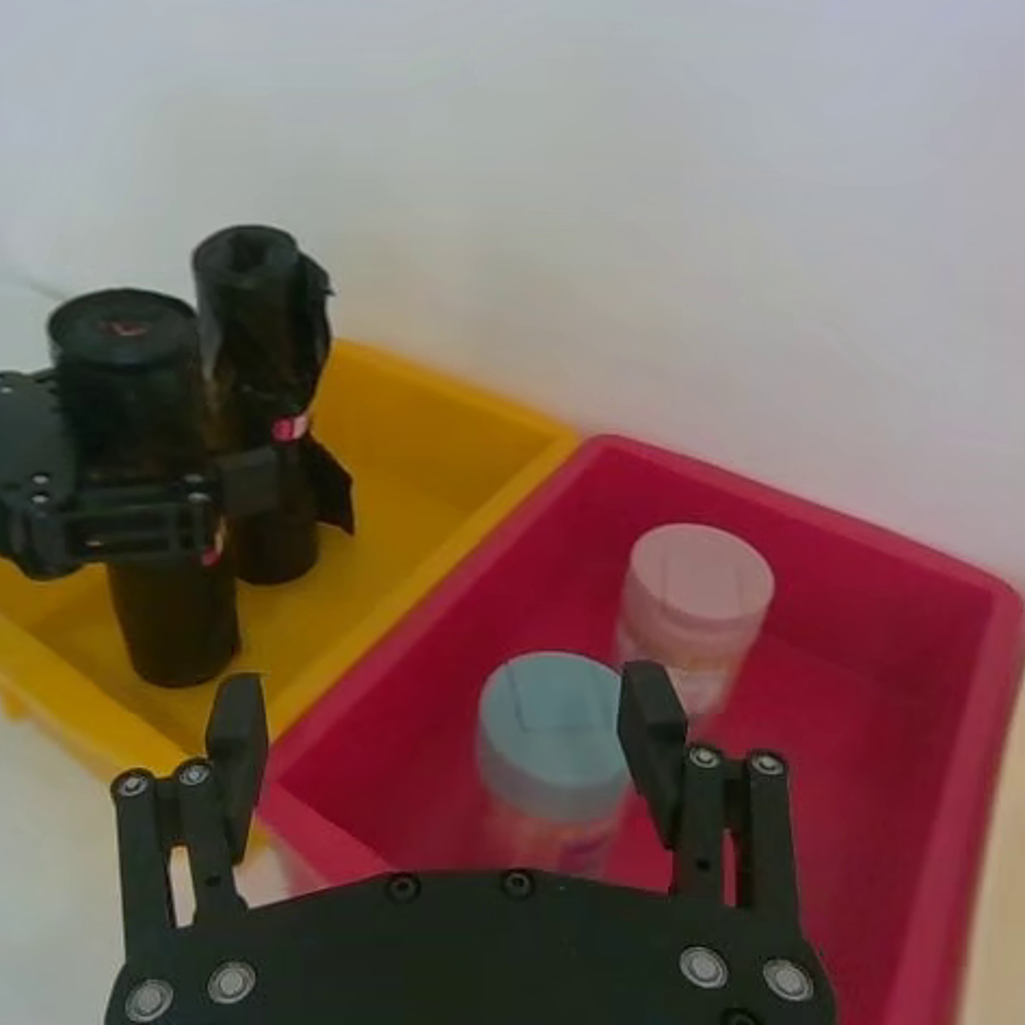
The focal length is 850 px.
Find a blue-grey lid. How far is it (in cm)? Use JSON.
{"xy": [550, 755], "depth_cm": 23.8}
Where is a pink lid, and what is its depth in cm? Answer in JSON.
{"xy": [695, 576], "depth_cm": 29.9}
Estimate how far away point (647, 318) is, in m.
0.370
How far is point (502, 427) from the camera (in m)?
0.408
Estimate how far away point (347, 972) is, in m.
0.099
